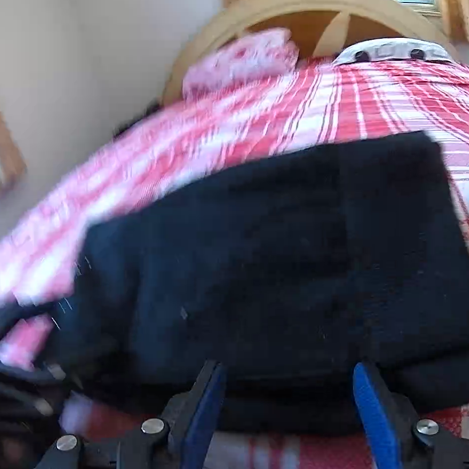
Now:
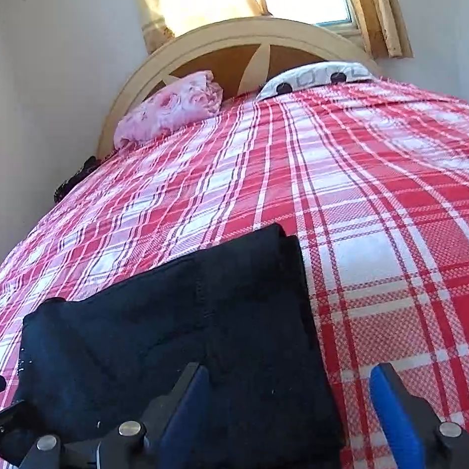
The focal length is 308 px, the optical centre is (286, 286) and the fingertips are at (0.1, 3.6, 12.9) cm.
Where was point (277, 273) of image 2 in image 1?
[429, 173]
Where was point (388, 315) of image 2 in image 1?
out of view
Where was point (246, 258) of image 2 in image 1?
[393, 150]
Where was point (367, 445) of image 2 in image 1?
out of view
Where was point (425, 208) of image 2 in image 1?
out of view
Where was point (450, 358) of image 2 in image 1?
out of view
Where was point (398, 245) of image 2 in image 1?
out of view
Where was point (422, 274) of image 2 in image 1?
out of view
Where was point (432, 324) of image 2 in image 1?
out of view
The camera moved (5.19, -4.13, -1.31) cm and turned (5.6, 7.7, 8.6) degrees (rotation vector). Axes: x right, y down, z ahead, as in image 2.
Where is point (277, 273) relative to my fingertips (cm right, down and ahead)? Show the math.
Match in image 1: (429, 173)
Lens distortion: too large to triangulate
Depth by eye ≈ 14.8 cm
Right of the camera = (x - centre x) × depth / focal length = (277 - 286) × 14.8 / 308 = -0.4 cm
Down from the camera = (y - centre y) × depth / focal length = (273 - 286) × 14.8 / 308 = -0.6 cm
From the fingertips = (right, down, depth) - fingertips = (-0.4, -0.6, 14.8) - (0.1, 3.6, 12.9) = (-0.5, -4.2, 1.9) cm
Is that point where the fingertips would close? no
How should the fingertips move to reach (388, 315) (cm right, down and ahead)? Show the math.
Match in image 1: out of view, so can't triangulate
Depth by eye ≈ 17.9 cm
Right of the camera ≈ 6.2 cm
Down from the camera ≈ 1.8 cm
From the fingertips = (right, down, depth) - fingertips = (6.2, 1.8, 17.9) - (0.1, 3.6, 12.9) = (6.1, -1.8, 5.0) cm
Is that point where the fingertips would close? no
